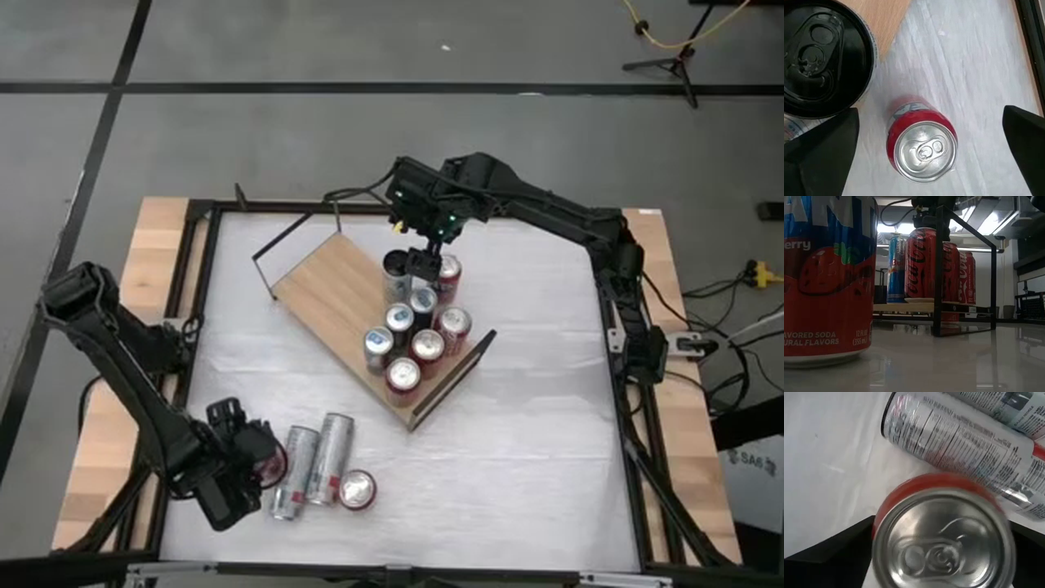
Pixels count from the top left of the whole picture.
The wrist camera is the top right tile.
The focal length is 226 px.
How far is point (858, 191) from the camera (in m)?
0.31
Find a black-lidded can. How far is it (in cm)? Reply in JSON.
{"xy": [809, 55], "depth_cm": 10.2}
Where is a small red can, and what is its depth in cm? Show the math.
Position in the image: (921, 142)
Edge pixels: (909, 178), (935, 110)
Apparent size = sqrt((935 - 909)^2 + (178 - 110)^2) = 73 px
True size: about 6.3 cm
Depth = focal length * true size / apparent size = 226 * 6.3 / 73 = 19.5 cm
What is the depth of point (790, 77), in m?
0.10
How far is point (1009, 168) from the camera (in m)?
0.34
